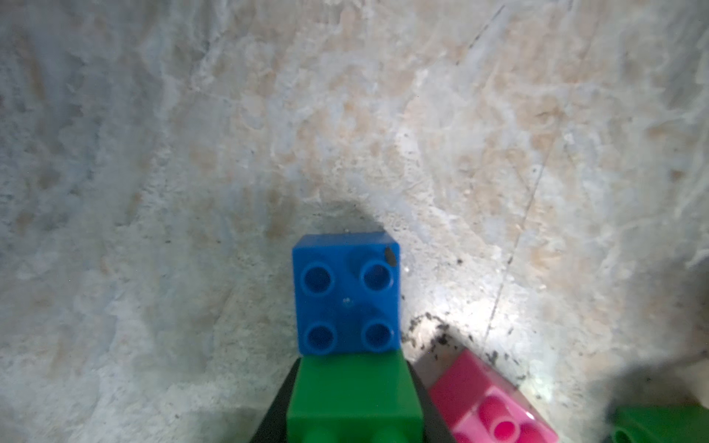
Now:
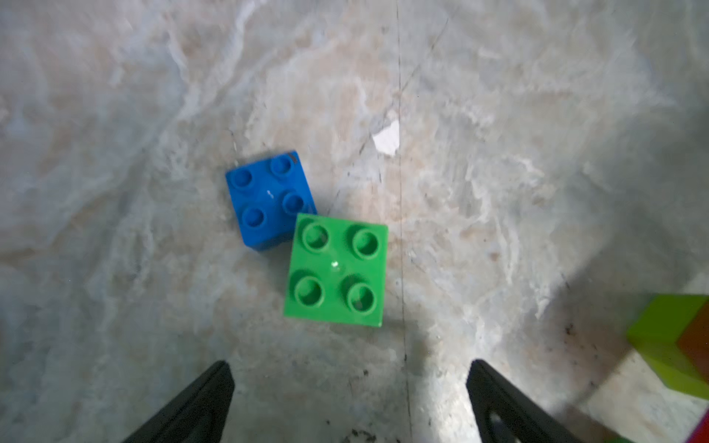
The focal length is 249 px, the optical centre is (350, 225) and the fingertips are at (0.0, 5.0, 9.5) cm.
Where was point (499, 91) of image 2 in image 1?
out of view
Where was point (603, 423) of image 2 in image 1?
[691, 390]
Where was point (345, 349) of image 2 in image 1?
[443, 229]
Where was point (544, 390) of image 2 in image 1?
[649, 342]
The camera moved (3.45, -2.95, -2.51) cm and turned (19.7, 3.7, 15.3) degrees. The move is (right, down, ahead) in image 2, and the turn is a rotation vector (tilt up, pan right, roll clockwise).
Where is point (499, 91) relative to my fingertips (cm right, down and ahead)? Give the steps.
Same point in image 1: out of view, so can't triangulate
Depth by eye ≈ 15.2 cm
Right of the camera ≈ 9.1 cm
Down from the camera ≈ -7.7 cm
From the fingertips = (right, down, depth) - fingertips = (9.1, -7.7, 15.2) - (0.0, 5.0, 9.5) = (9.1, -12.7, 5.7) cm
Would the fingertips close on that exact spot? no
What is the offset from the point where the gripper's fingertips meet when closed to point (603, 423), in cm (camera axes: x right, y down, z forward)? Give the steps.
Same point in image 1: (691, 390)
Lens distortion: small
Corrected for the turn = (691, 390) rotated by (-19.7, -3.7, -15.3) degrees = (772, 397)
Disparity in x = 772 - 603 = 169 px
Pixels from centre = 772 - 350 = 422 px
Depth = (focal length · move right - pixels from centre · move ahead) / disparity = (249 · 3.45 - 422 · (-2.51)) / 169 = (859.05 - (-1059.22)) / 169 = 1918.27 / 169 = 11.4 cm
Right of the camera ≈ 11.7 cm
Down from the camera ≈ 8.5 cm
From the fingertips = (right, down, depth) - fingertips = (11.7, 8.5, 11.4) - (0.0, 5.0, 9.5) = (11.7, 3.5, 1.9) cm
Would the fingertips close on that exact spot? no
